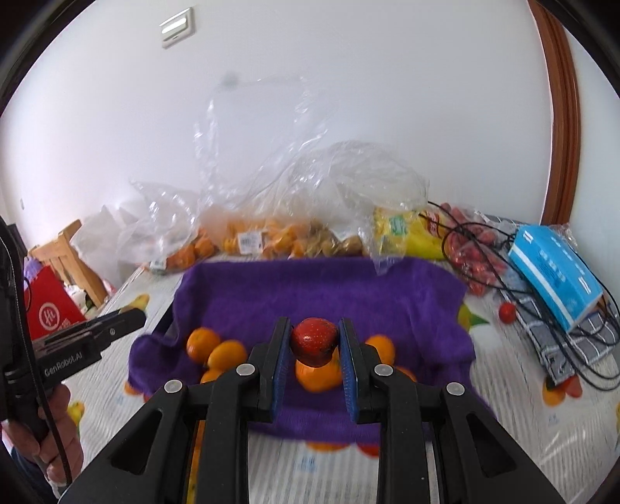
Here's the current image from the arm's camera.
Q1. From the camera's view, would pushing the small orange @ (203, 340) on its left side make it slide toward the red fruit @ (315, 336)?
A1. yes

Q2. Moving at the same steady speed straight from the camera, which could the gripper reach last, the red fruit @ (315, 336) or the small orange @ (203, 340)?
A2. the small orange

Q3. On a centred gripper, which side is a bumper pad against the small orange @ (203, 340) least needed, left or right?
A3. right

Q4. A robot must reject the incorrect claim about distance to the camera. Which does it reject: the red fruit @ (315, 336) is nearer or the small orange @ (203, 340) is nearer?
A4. the small orange is nearer

